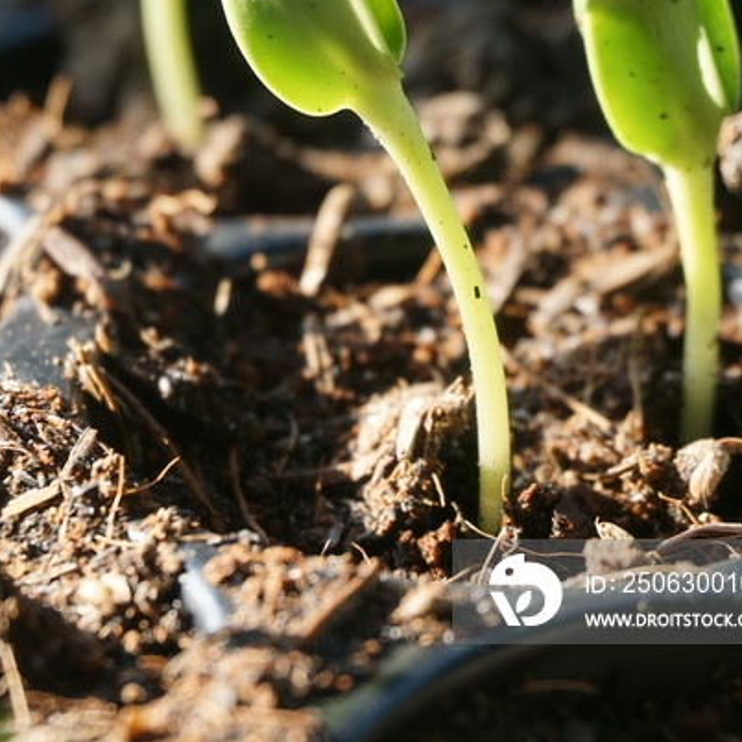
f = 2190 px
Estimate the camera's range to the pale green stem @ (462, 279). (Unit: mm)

164

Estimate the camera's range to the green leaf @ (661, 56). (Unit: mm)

169

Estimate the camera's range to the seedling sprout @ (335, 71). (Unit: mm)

160

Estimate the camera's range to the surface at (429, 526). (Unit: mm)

168

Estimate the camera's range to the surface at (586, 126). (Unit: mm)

238

